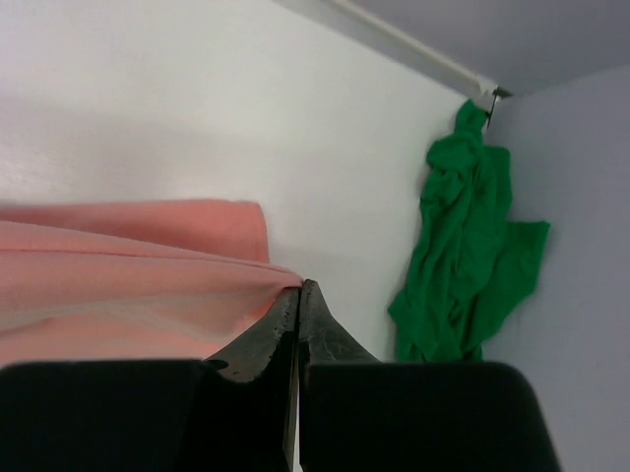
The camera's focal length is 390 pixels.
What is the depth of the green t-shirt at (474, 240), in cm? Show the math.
Actual size ≈ 12.3 cm
Edge pixels: (420, 227), (542, 257)
Size in pixels = √((542 - 420)² + (257 - 227)²) = 126 px
Depth = focal length · actual size / size in pixels = 390 · 12.3 / 126 = 38.1 cm
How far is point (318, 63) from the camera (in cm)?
36.9
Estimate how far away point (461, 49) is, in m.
0.412
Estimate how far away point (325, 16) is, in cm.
36.8
